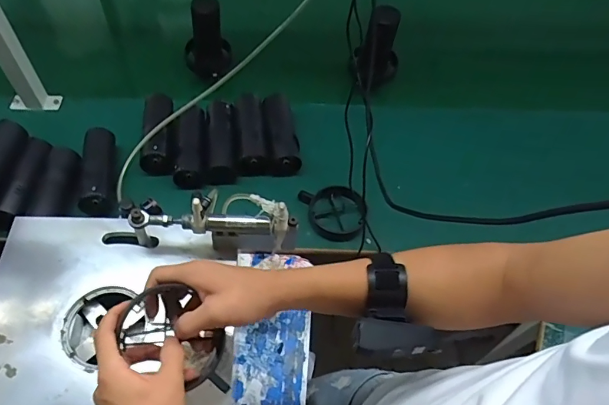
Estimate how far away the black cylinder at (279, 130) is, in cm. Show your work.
Opposite edges: (276, 94), (286, 176)
True size ≈ 15.8 cm
Size in pixels = √((286 - 276)² + (176 - 94)²) = 83 px
Focal length ≈ 440 px
Distance = focal length × true size / size in pixels = 440 × 15.8 / 83 = 83.8 cm
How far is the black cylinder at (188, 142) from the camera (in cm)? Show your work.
Opposite edges: (191, 107), (190, 189)
True size ≈ 15.1 cm
Size in pixels = √((191 - 190)² + (189 - 107)²) = 82 px
Distance = focal length × true size / size in pixels = 440 × 15.1 / 82 = 81.0 cm
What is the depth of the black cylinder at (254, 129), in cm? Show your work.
Opposite edges: (250, 93), (253, 175)
True size ≈ 15.6 cm
Size in pixels = √((253 - 250)² + (175 - 93)²) = 82 px
Distance = focal length × true size / size in pixels = 440 × 15.6 / 82 = 83.7 cm
